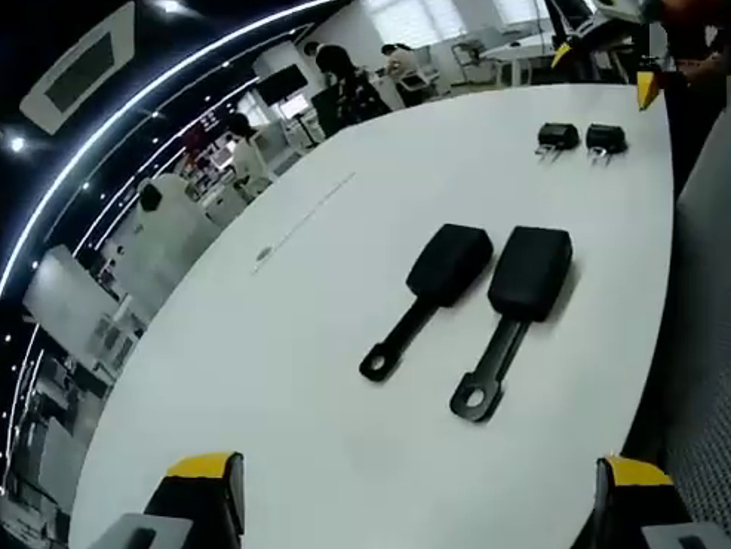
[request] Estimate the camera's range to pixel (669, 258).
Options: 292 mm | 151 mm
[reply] 151 mm
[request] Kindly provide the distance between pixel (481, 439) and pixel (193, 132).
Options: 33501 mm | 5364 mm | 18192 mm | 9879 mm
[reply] 5364 mm
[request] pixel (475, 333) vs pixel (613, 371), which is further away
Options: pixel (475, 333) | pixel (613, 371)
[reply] pixel (475, 333)
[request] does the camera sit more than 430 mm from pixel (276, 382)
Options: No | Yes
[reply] No
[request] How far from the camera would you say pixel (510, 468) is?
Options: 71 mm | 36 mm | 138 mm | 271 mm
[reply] 138 mm
